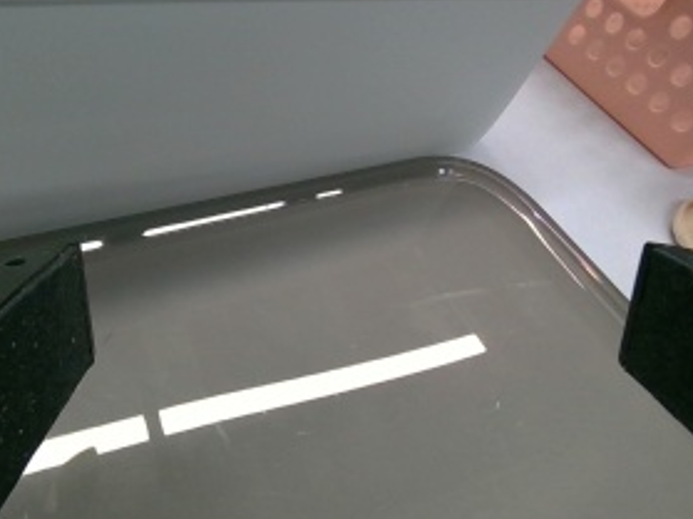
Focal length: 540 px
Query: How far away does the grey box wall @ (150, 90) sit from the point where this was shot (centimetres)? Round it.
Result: About 12cm.
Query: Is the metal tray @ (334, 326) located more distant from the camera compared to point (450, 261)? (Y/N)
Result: N.
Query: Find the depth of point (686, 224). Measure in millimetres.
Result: The camera is 249mm from point (686, 224).
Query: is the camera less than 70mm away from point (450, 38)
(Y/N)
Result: N.
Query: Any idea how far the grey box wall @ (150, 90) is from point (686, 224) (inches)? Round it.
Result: Around 9in.
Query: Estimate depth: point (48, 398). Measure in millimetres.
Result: Approximately 73mm.
